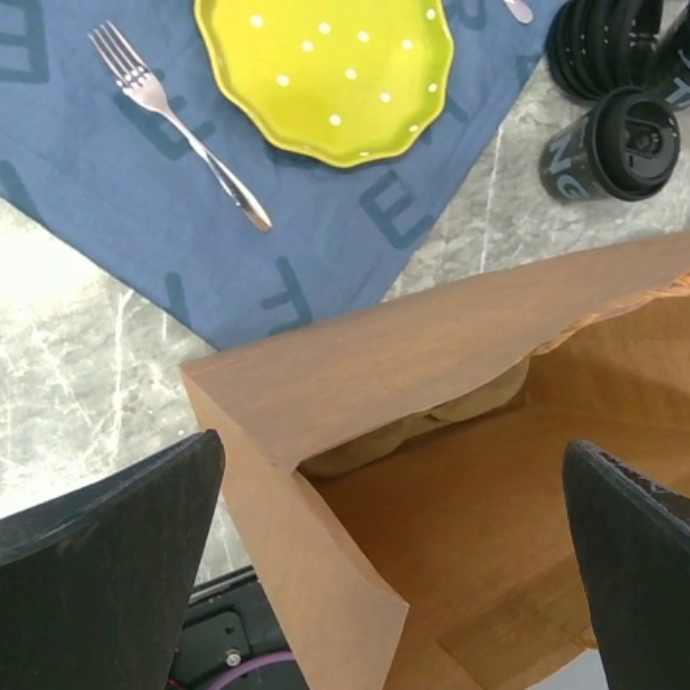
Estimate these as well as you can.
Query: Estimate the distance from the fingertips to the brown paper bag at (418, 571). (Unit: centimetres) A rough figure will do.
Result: 17 centimetres
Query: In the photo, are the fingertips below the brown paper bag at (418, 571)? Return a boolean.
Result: false
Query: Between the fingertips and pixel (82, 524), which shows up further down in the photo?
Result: pixel (82, 524)
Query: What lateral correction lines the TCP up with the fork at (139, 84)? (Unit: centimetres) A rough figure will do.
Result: 19 centimetres to the left
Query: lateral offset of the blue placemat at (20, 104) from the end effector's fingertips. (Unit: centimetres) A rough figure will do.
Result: 25 centimetres to the left
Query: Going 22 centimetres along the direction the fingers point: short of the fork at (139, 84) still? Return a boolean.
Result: true
